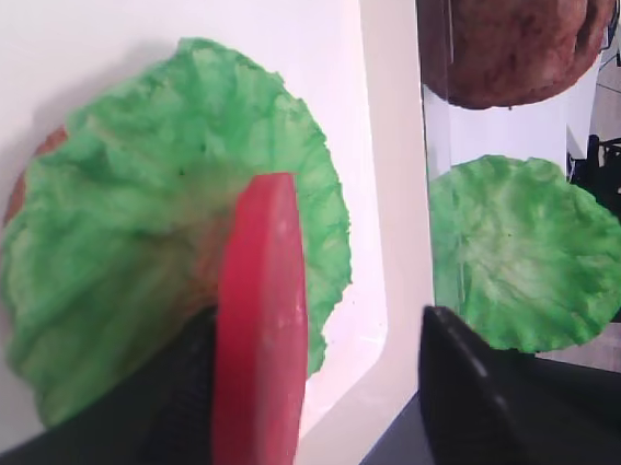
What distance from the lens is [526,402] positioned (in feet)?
0.261

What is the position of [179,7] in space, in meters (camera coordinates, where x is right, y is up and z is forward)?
(-0.039, 0.066, 0.157)

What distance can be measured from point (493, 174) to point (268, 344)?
209 millimetres

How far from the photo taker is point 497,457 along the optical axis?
0.076 metres

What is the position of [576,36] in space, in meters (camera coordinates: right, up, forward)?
(0.116, 0.086, 0.230)

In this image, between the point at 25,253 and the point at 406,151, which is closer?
the point at 25,253

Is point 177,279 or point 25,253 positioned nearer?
point 25,253

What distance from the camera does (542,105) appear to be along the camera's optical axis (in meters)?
0.501

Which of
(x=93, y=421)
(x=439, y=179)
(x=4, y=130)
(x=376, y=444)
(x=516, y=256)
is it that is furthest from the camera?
(x=516, y=256)

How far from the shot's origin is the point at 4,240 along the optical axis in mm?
109

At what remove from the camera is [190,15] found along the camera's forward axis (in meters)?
0.160

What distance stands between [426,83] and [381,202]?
0.198 feet

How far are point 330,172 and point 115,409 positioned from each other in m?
0.123

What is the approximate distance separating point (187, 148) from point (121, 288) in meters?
0.039

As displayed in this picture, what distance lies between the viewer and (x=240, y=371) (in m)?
0.104

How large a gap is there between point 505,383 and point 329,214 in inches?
4.42

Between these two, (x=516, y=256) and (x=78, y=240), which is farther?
(x=516, y=256)

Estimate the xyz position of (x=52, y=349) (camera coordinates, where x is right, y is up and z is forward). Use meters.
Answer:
(-0.054, -0.024, 0.116)

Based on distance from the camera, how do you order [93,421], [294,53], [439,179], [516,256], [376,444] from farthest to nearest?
[516,256] → [439,179] → [376,444] → [294,53] → [93,421]

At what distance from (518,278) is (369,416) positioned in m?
0.114

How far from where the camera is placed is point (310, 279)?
0.188 m

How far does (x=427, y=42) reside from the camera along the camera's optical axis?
0.242m

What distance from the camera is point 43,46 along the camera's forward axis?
0.419 feet
